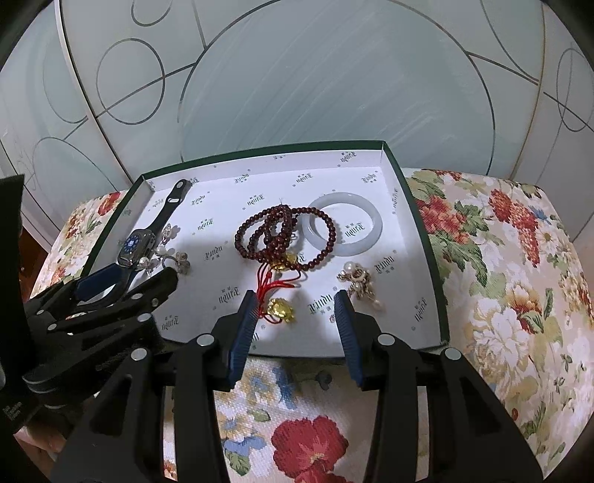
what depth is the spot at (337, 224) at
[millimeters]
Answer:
~202 mm.
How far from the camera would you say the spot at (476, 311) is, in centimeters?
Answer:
~13.3 cm.
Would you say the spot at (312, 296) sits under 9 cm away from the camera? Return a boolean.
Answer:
False
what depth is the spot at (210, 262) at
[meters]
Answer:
~0.196 m.
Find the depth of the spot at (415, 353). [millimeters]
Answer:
~66 mm.
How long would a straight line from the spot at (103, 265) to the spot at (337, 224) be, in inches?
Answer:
~10.6 in.
